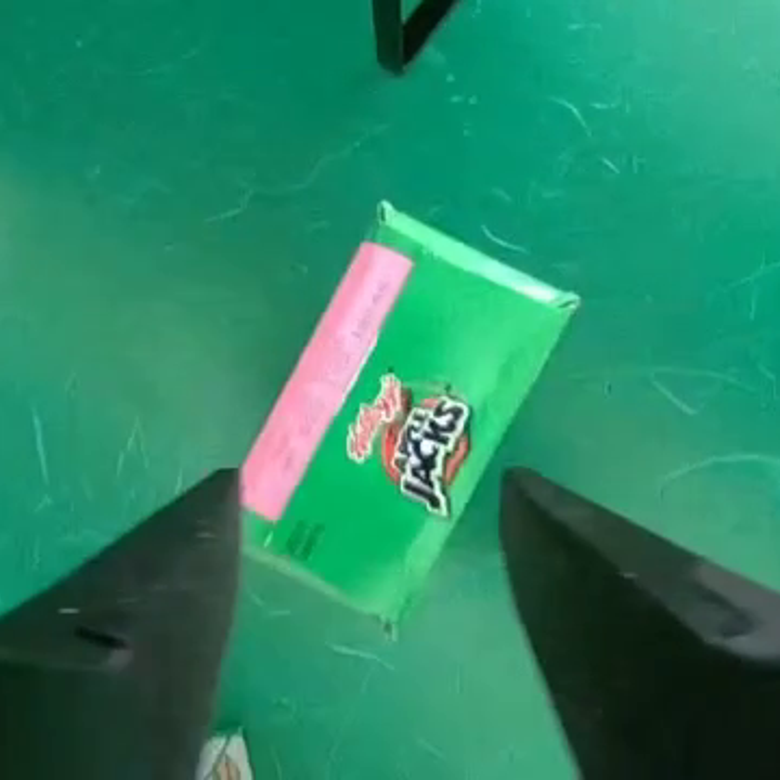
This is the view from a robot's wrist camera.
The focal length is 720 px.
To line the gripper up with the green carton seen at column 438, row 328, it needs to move 1.1 centimeters to the right.
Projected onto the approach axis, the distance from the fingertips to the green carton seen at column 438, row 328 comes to 3.3 centimeters.
